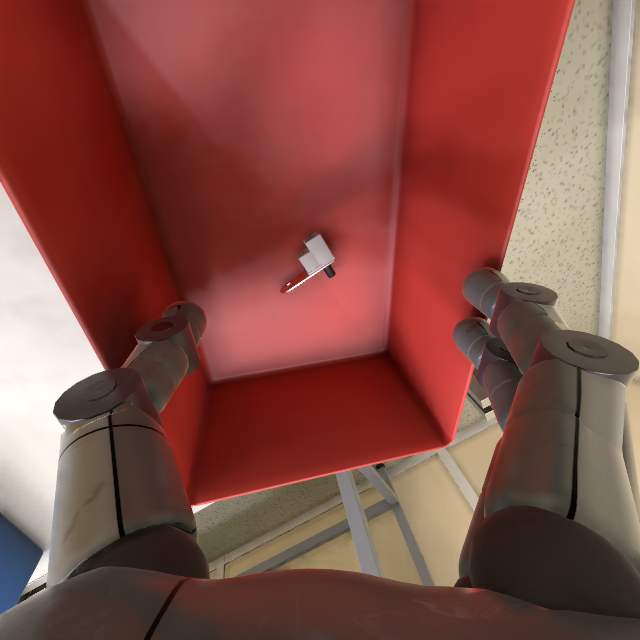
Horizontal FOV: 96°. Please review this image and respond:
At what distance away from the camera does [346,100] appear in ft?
0.529

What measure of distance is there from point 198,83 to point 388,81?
10.2cm

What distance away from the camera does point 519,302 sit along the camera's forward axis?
89mm

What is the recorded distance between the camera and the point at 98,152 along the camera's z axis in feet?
0.392

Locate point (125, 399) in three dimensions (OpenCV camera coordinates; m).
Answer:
(-0.050, 0.020, 0.074)

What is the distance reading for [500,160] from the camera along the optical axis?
11.0 centimetres

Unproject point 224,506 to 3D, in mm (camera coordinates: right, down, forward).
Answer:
(-472, 921, 1416)

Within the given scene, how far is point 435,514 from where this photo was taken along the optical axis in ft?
4.291

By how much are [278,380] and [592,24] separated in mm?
1207

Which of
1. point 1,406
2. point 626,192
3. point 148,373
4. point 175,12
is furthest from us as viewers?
point 626,192

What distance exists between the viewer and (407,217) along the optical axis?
0.186 meters

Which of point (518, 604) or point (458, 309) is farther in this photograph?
point (458, 309)

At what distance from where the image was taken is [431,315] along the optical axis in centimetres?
17.5

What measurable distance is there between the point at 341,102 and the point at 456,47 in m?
0.060

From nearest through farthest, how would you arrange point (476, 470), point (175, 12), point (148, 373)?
point (148, 373)
point (175, 12)
point (476, 470)

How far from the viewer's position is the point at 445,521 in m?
1.272

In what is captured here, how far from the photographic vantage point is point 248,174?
0.555 feet

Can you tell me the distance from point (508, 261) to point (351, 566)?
4.847 feet

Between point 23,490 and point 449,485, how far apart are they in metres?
1.553

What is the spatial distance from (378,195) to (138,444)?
7.31 inches

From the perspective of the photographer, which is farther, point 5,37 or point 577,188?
point 577,188

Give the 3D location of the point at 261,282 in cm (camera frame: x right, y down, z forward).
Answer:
(-4.1, -2.7, 20.3)

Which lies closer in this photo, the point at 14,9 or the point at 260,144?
the point at 14,9
